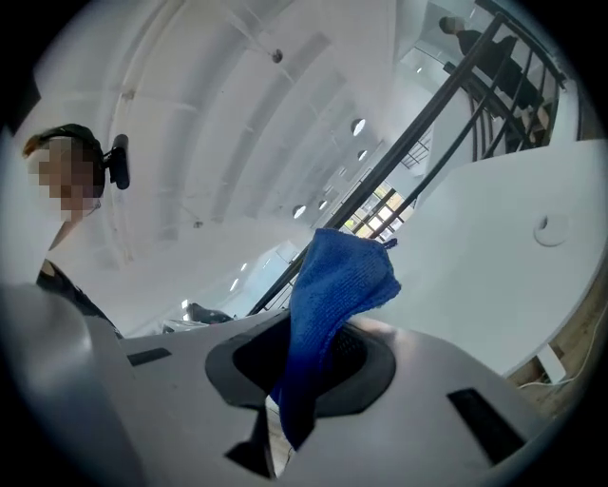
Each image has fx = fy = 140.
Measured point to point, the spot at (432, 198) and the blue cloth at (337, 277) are 629mm apart.
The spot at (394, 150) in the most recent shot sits 559mm from the camera.
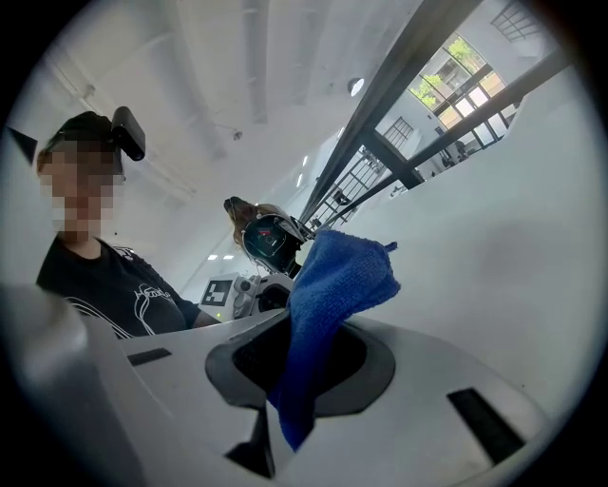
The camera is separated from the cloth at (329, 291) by 81mm.
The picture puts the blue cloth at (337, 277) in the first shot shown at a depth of 88mm.
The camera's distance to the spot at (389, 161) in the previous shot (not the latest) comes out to 585mm.
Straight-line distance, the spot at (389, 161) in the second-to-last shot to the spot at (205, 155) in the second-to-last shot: 3097mm.
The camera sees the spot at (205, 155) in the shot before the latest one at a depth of 2203mm.
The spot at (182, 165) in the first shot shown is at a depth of 1944mm.
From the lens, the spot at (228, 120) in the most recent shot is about 2231mm away.
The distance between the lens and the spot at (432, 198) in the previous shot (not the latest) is 440mm.
